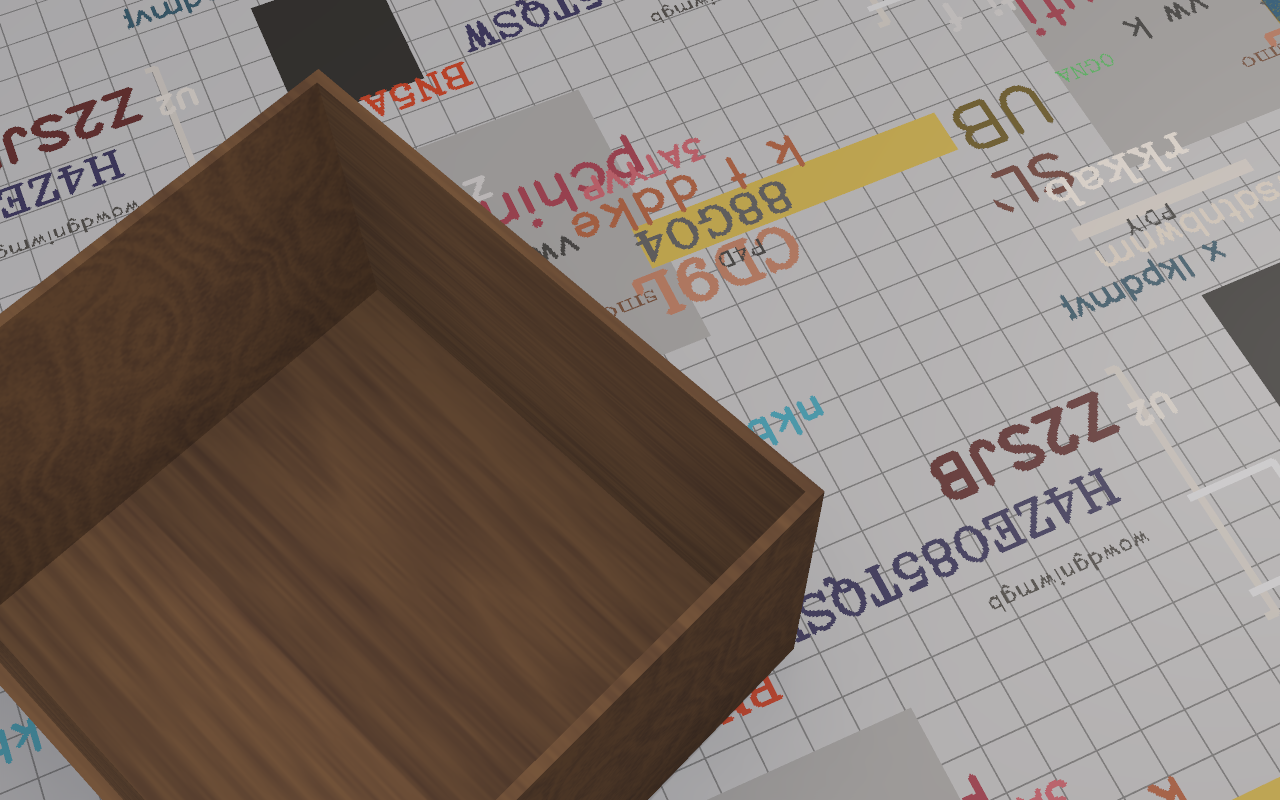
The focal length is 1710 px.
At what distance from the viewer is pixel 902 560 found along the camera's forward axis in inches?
14.93

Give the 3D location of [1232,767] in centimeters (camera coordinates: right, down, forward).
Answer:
(12.4, 7.7, 35.7)

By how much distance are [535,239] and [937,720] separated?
0.494 feet

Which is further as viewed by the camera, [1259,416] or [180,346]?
[1259,416]

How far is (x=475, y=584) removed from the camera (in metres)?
0.375

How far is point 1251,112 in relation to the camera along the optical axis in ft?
1.424

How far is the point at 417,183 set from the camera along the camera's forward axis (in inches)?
13.25

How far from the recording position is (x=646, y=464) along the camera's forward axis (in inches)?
13.81

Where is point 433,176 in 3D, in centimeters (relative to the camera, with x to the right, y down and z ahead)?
(-4.0, -4.3, 32.9)

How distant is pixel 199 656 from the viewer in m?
0.368

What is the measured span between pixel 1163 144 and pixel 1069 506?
0.105 m

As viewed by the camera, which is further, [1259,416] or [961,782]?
[1259,416]

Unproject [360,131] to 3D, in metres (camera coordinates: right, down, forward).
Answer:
(-0.056, -0.054, 0.341)

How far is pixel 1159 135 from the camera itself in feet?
1.415

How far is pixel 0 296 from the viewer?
0.414 m

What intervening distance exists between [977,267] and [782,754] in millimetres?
131

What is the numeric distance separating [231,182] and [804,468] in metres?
0.142

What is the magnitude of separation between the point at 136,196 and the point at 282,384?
70 mm

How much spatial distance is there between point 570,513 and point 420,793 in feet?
0.229

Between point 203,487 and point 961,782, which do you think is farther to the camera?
point 203,487

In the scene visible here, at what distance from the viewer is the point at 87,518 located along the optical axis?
1.242ft
